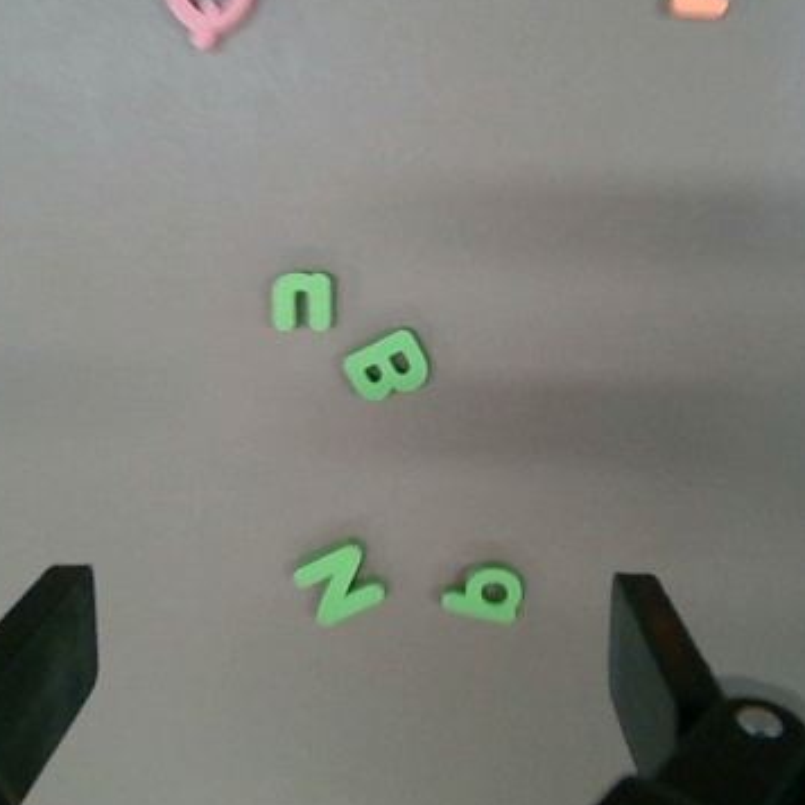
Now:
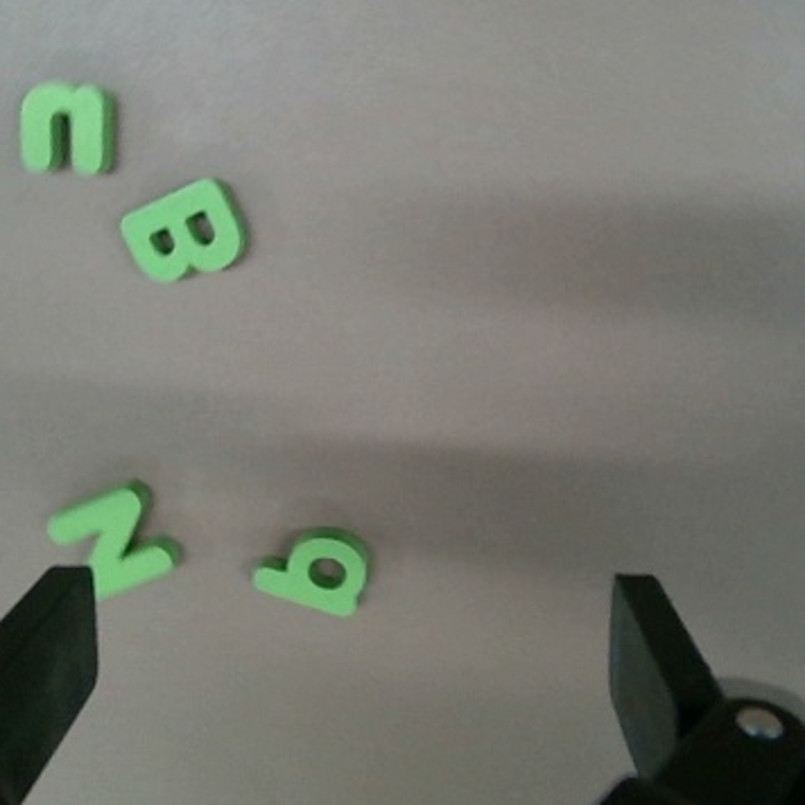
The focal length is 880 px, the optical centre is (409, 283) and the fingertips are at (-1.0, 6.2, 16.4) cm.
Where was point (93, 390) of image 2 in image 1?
[324, 477]
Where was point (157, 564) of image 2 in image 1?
[373, 596]
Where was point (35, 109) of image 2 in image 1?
[282, 290]
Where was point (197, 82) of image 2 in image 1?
[390, 261]
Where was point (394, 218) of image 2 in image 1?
[531, 341]
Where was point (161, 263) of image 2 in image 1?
[373, 388]
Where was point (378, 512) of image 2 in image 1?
[527, 547]
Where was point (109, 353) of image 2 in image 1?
[335, 451]
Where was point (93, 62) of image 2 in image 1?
[319, 253]
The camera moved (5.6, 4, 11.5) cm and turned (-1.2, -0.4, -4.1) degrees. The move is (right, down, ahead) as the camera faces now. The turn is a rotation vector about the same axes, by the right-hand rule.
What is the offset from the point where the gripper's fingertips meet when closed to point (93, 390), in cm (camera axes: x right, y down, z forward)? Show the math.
Match in image 1: (324, 477)
Lens distortion: small
Corrected for the turn = (324, 477) rotated by (1.2, 0.4, 4.1) degrees = (318, 451)
Disparity in x = 318 − 93 = 225 px
Pixels from centre = 318 − 409 = -91 px
Depth = (focal length × move right − pixels from centre × move ahead) ÷ disparity = (880 × 5.6 − (-91) × 11.5) ÷ 225 = (4928 − (-1046.5)) ÷ 225 = 5974.5 ÷ 225 = 26.6 cm
Right of the camera = (x − centre x) × depth ÷ focal length = (93 − 409) × 26.6 ÷ 880 = -9.6 cm
Down from the camera = (y − centre y) × depth ÷ focal length = (390 − 283) × 26.6 ÷ 880 = 3.2 cm
Offset = (right, down, depth) − fingertips = (-9.6, 3.2, 26.6) − (-1.0, 6.2, 16.4) = (-8.6, -3.0, 10.2) cm
Between the fingers? no
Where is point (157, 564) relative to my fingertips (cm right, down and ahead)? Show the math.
Match in image 1: (373, 596)
Lens distortion: small
Corrected for the turn = (373, 596) rotated by (1.2, 0.4, 4.1) degrees = (358, 572)
Disparity in x = 358 − 157 = 201 px
Pixels from centre = 358 − 409 = -51 px
Depth = (focal length × move right − pixels from centre × move ahead) ÷ disparity = (880 × 5.6 − (-51) × 11.5) ÷ 201 = (4928 − (-586.5)) ÷ 201 = 5514.5 ÷ 201 = 27.4 cm
Right of the camera = (x − centre x) × depth ÷ focal length = (157 − 409) × 27.4 ÷ 880 = -7.8 cm
Down from the camera = (y − centre y) × depth ÷ focal length = (564 − 283) × 27.4 ÷ 880 = 8.7 cm
Offset = (right, down, depth) − fingertips = (-7.8, 8.7, 27.4) − (-1.0, 6.2, 16.4) = (-6.8, 2.5, 11.0) cm
Between the fingers? no
